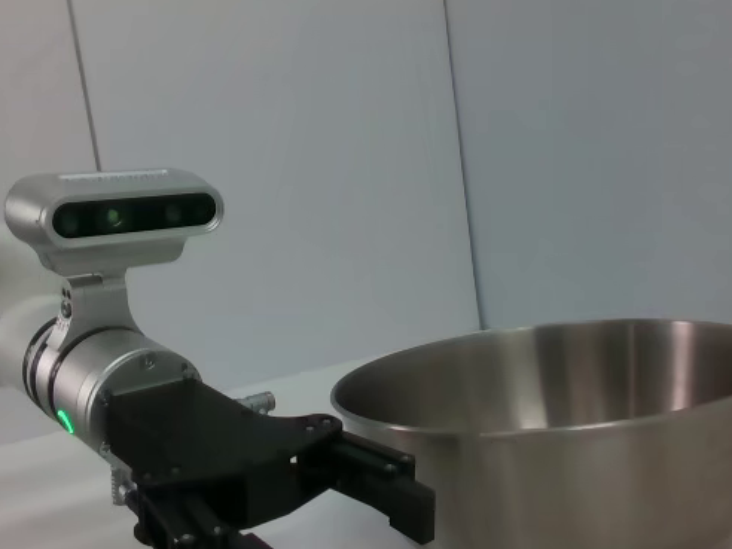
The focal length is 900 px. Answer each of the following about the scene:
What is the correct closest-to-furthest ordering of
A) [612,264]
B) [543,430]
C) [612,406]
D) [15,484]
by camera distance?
[543,430], [612,406], [15,484], [612,264]

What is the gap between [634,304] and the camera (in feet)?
2.68

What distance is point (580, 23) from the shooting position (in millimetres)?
809

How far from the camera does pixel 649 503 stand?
361 millimetres

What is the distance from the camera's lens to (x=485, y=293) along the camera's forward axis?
39.69 inches

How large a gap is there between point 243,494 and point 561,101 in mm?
626

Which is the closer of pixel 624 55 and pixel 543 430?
pixel 543 430

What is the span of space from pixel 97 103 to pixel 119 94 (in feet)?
0.07

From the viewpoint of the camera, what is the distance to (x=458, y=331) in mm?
1003

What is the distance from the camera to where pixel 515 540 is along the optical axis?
372mm

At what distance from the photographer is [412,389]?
0.51 meters

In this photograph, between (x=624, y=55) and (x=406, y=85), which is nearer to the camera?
(x=624, y=55)

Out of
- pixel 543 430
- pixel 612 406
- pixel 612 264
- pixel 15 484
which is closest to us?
pixel 543 430

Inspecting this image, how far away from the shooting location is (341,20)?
918 mm

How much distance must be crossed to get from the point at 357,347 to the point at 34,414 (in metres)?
0.32

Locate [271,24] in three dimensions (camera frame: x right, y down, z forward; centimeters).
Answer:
(-9.3, -24.5, 88.5)

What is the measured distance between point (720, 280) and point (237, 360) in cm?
45.1

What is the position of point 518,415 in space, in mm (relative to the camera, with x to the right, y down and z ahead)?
(87, 81, 517)

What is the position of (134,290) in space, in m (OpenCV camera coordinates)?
(-0.217, 0.015, 0.845)

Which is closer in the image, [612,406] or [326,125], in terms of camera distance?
[612,406]

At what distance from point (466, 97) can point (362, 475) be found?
27.46 inches

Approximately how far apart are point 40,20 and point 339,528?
54.0cm

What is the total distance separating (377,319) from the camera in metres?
0.96
